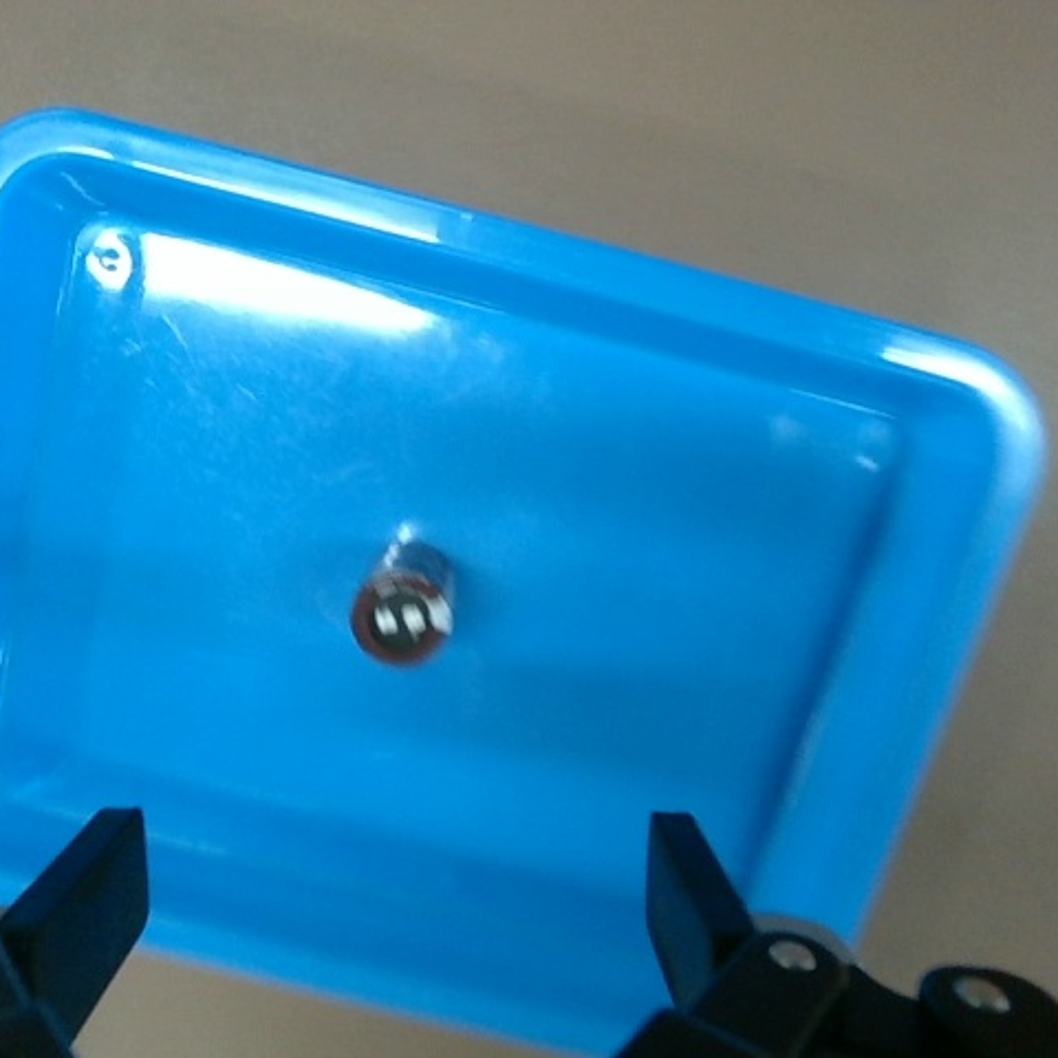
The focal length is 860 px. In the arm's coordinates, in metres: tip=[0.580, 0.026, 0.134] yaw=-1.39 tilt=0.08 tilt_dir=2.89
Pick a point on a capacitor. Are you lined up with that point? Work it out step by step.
Capacitor: at (402, 607)
Spot straight below the gripper: (434, 649)
Error right in the image: about -0.007 m
Error up in the image: about 0.026 m
Image right, in the arm's axes = (cos(yaw), sin(yaw)) = (cos(-1.39), sin(-1.39)) = (0.180, -0.984)
Image up, in the arm's axes = (-sin(yaw), cos(yaw)) = (0.984, 0.180)
Move = error right * image right + error up * image up = -0.007 * (0.180, -0.984) + 0.026 * (0.984, 0.180) = (0.024, 0.012) m
Target = tip + move = (0.580, 0.026) + (0.024, 0.012) = (0.604, 0.038) m
Length of the move = sqrt(0.024^2 + 0.012^2) = 0.027 m
Lined up (within 0.02 m)? 0.027 >= 0.02, so no
